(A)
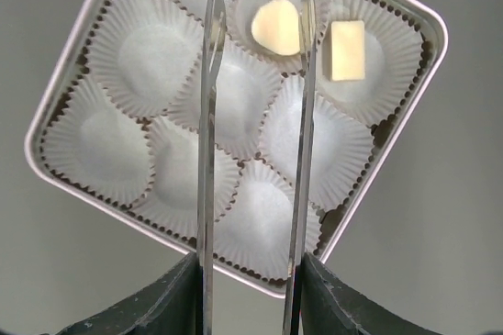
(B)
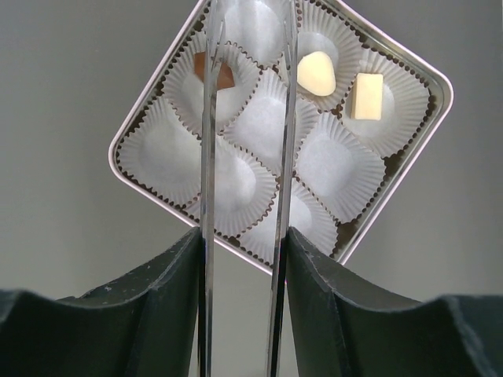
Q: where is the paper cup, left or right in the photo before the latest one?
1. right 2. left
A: 2
